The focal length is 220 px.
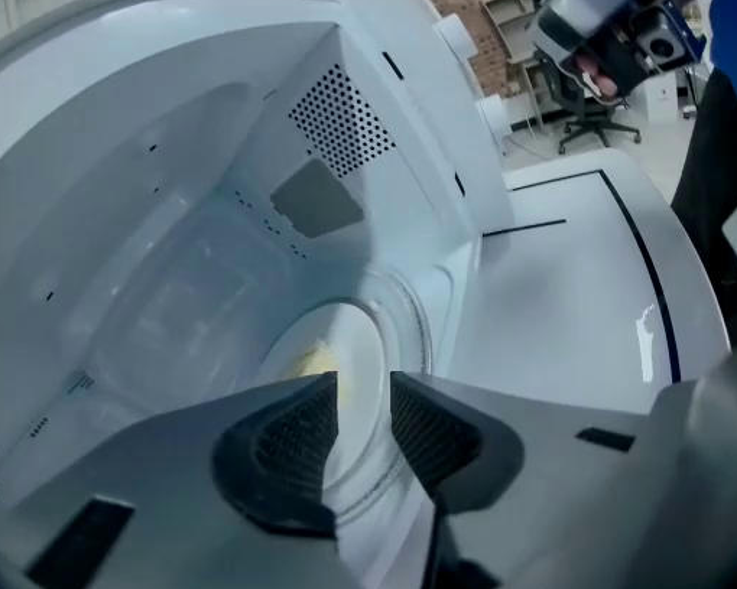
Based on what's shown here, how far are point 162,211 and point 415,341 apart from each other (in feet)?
0.831

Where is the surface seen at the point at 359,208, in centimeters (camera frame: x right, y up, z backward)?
(-0.8, 7.5, -18.0)

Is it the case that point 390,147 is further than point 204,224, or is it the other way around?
point 204,224

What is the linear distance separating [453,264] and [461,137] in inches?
3.92

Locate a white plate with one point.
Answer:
(366,329)

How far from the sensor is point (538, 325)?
14.5 cm

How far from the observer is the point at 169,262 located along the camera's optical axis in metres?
0.194

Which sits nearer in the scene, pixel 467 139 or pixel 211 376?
pixel 467 139

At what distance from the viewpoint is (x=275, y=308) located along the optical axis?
0.286 metres

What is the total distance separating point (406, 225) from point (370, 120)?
0.090 m

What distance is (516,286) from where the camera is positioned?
172mm

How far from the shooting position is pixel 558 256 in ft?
0.521

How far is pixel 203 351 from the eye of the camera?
0.226m

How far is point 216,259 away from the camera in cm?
23.6

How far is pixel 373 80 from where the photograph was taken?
8.6 cm

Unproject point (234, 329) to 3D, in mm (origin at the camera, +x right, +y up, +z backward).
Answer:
(-171, -49, -253)

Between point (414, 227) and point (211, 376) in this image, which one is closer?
point (414, 227)

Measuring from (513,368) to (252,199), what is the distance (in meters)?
0.310
